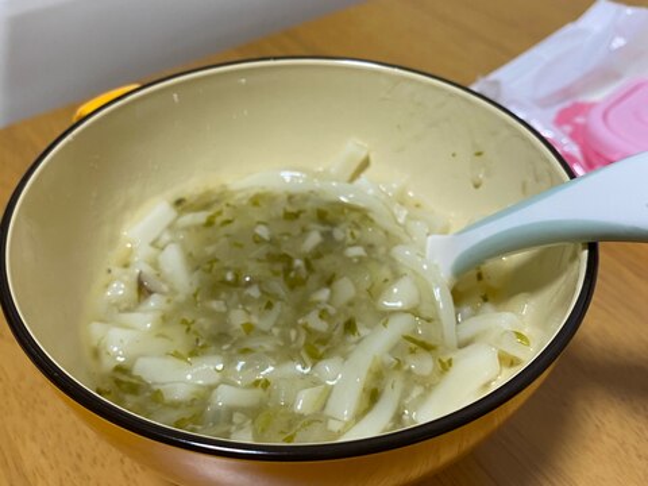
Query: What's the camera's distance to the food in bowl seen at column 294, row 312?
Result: Depth: 23.7 centimeters.
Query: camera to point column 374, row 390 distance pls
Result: That's 21.7 centimeters.
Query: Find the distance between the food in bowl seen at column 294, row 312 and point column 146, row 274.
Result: Approximately 3.5 centimeters.
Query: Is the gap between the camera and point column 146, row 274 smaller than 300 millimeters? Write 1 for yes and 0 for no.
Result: 1
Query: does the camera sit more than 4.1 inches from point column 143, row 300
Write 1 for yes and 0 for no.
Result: 1
